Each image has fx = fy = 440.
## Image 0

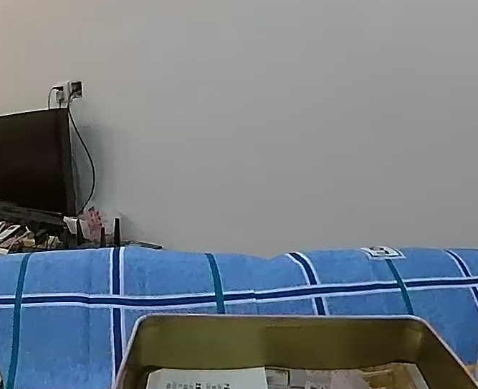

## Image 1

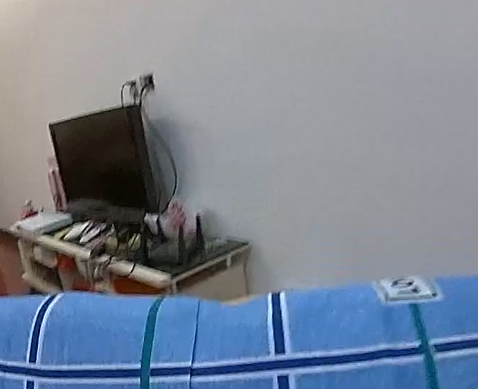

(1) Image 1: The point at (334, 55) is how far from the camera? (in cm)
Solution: 118 centimetres
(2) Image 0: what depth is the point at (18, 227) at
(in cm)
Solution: 179 centimetres
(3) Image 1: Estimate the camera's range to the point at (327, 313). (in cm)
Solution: 23 centimetres
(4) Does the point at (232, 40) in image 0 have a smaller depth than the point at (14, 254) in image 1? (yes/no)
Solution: yes
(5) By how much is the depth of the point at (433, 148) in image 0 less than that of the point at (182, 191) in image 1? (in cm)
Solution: 65 centimetres
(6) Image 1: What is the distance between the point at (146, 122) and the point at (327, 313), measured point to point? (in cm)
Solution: 166 centimetres
